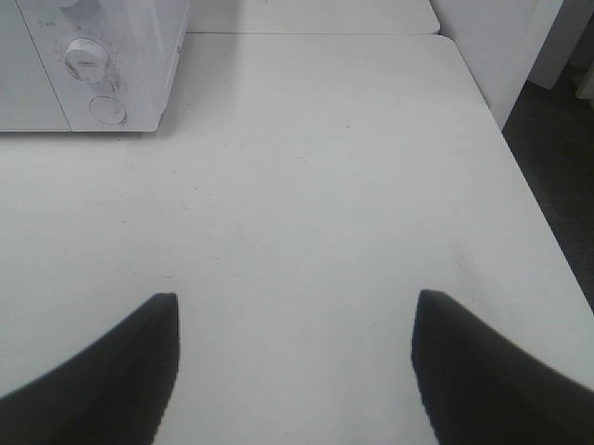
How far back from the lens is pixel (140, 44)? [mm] Roughly 446 millimeters.
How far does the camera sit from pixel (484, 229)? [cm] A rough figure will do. Roughly 45 centimeters.
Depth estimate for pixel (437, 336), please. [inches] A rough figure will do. Roughly 4 inches.
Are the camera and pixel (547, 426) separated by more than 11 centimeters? No.
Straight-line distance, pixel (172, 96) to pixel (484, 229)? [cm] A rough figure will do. Roughly 40 centimeters.
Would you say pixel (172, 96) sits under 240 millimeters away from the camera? No.
